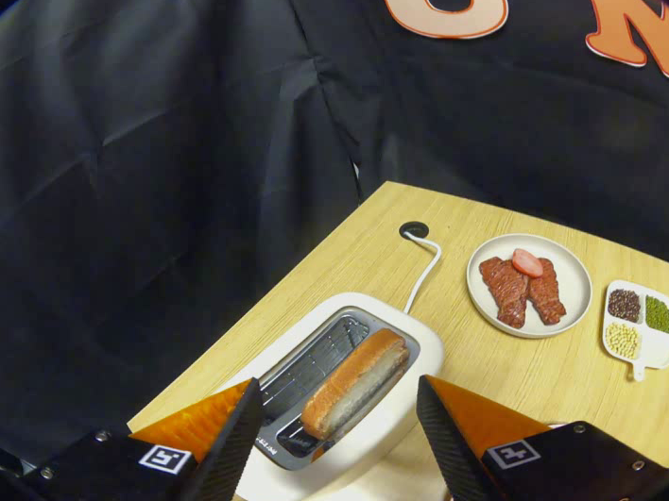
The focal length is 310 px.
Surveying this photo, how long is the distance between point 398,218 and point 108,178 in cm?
64.1

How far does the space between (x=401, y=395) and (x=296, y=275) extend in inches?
14.65

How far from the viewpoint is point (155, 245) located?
2.209 feet

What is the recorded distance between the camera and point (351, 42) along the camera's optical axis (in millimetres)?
661

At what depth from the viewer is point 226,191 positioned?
77.5cm

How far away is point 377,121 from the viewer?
83.2cm

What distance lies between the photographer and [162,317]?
0.727m

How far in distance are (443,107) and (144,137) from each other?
2.322 feet

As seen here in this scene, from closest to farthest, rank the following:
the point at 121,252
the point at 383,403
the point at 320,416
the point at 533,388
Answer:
1. the point at 320,416
2. the point at 383,403
3. the point at 533,388
4. the point at 121,252

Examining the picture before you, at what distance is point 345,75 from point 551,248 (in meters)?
0.736

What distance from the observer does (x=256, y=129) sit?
758mm

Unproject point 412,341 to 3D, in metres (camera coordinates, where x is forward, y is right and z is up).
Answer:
(0.214, 0.057, -0.076)

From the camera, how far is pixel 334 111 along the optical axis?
83.7 cm

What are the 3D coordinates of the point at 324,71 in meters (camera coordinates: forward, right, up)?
(0.757, -0.032, 0.597)

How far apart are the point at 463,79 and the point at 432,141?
0.225 meters

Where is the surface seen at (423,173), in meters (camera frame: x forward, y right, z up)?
(0.839, 0.255, 0.256)

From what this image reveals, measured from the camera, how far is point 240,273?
880 millimetres

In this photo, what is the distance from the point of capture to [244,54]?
0.633 meters

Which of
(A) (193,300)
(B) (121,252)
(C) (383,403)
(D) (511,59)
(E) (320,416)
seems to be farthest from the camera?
(A) (193,300)

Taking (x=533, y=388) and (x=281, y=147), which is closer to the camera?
(x=533, y=388)

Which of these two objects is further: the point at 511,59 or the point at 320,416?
the point at 511,59

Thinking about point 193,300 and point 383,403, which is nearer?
point 383,403

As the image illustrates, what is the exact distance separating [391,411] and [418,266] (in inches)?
13.54
